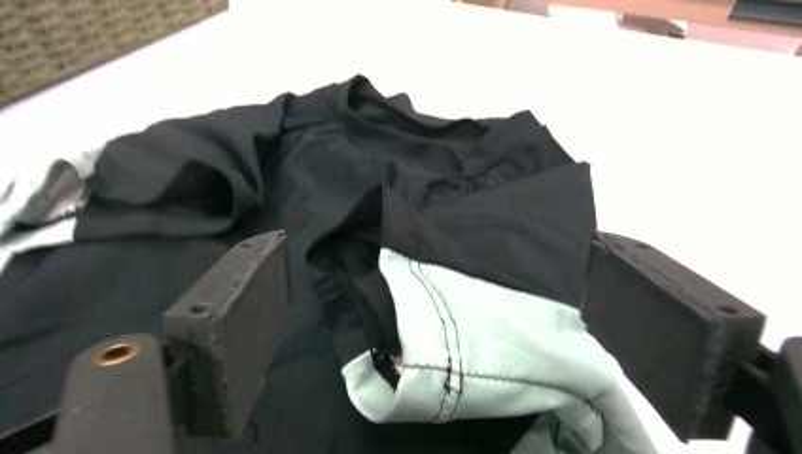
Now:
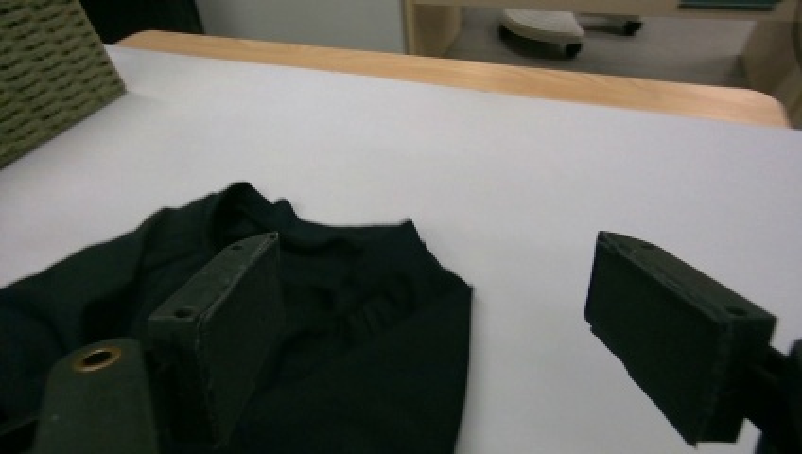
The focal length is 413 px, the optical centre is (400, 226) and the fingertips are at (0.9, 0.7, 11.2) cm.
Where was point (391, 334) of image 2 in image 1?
[521, 183]
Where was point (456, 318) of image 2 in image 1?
[577, 179]
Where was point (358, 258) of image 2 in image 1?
[482, 135]
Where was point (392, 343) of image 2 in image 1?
[526, 189]
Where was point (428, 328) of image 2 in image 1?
[555, 184]
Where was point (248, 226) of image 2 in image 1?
[373, 107]
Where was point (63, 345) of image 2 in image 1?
[241, 160]
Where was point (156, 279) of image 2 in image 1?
[295, 137]
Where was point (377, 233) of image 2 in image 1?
[497, 120]
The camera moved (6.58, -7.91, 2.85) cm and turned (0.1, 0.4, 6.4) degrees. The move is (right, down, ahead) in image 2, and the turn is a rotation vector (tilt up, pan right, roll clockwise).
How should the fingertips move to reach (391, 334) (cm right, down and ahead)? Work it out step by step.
In image 1: (521, 183)
Lens distortion: small
Without the rotation = (521, 183) rotated by (-0.1, -0.4, -6.4) degrees = (512, 171)
Shift in y = 171 − 334 = -163 px
Pixels from centre = 171 − 226 = -55 px
Depth = (focal length × move down − pixels from centre × move ahead) ÷ shift = (413 × (-7.91) − (-55) × 2.85) ÷ (-163) = (-3266.83 − (-156.75)) ÷ (-163) = -3110.08 ÷ (-163) = 19.1 cm
Right of the camera = (x − centre x) × depth ÷ focal length = (391 − 400) × 19.1 ÷ 413 = -0.4 cm
Down from the camera = (y − centre y) × depth ÷ focal length = (334 − 226) × 19.1 ÷ 413 = 5.0 cm
Offset = (right, down, depth) − fingertips = (-0.4, 5.0, 19.1) − (0.9, 0.7, 11.2) = (-1.3, 4.3, 7.9) cm
Would closing now pinch that exact spot? no
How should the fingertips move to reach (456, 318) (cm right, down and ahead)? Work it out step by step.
In image 1: (577, 179)
Lens distortion: small
Without the rotation = (577, 179) rotated by (-0.1, -0.4, -6.4) degrees = (567, 161)
Shift in y = 161 − 318 = -157 px
Pixels from centre = 161 − 226 = -65 px
Depth = (focal length × move down − pixels from centre × move ahead) ÷ shift = (413 × (-7.91) − (-65) × 2.85) ÷ (-157) = (-3266.83 − (-185.25)) ÷ (-157) = -3081.58 ÷ (-157) = 19.6 cm
Right of the camera = (x − centre x) × depth ÷ focal length = (456 − 400) × 19.6 ÷ 413 = 2.7 cm
Down from the camera = (y − centre y) × depth ÷ focal length = (318 − 226) × 19.6 ÷ 413 = 4.4 cm
Offset = (right, down, depth) − fingertips = (2.7, 4.4, 19.6) − (0.9, 0.7, 11.2) = (1.8, 3.7, 8.4) cm
Would closing now pinch that exact spot? no
